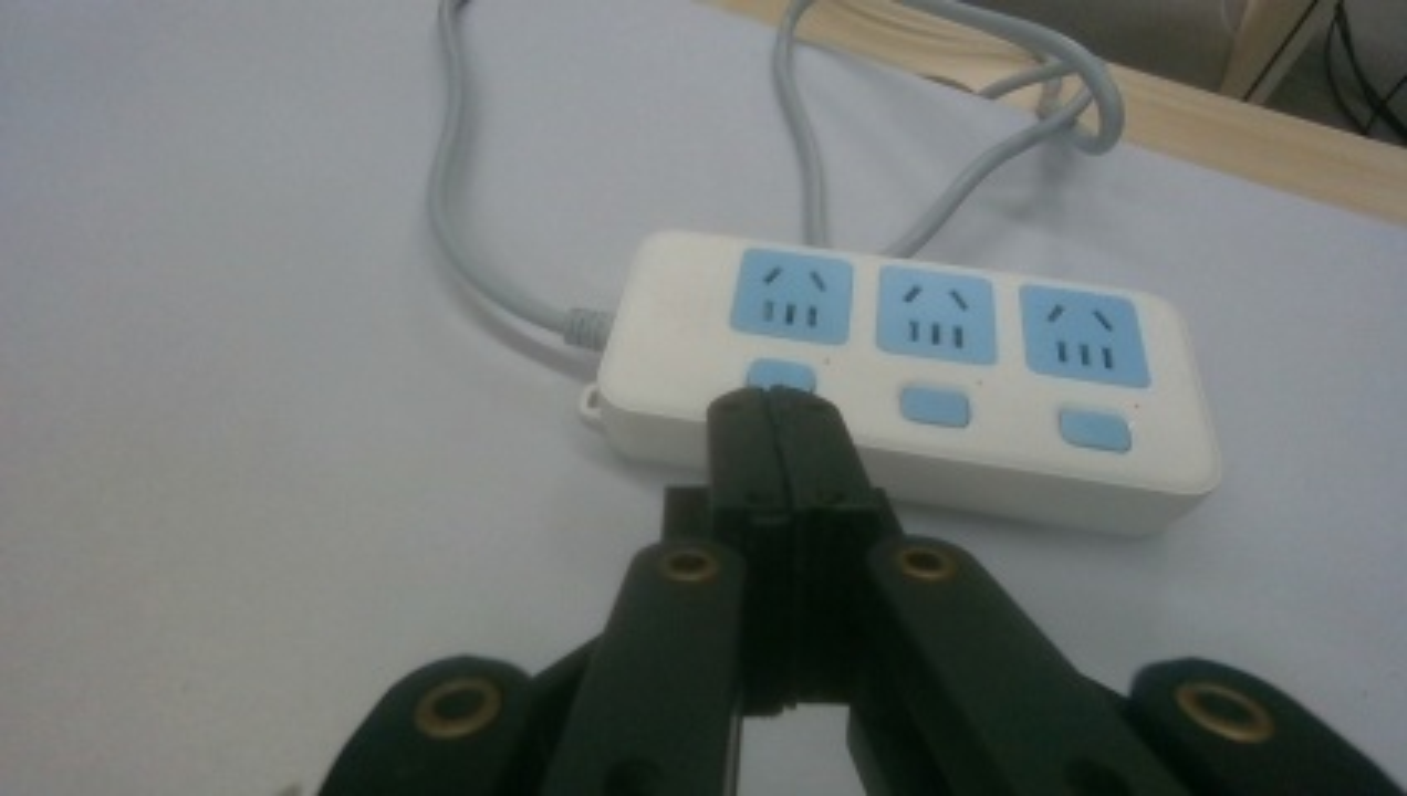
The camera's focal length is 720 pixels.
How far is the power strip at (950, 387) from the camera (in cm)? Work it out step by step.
Physical span ≈ 16.4 cm
Edges: (611, 339), (1208, 424)
Apparent span = √((1208 − 611)² + (424 − 339)²) = 603 px
Depth = focal length × physical span ÷ apparent span = 720 × 16.4 ÷ 603 = 19.6 cm
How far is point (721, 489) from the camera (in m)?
0.087
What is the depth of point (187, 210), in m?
0.271
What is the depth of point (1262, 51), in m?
1.305
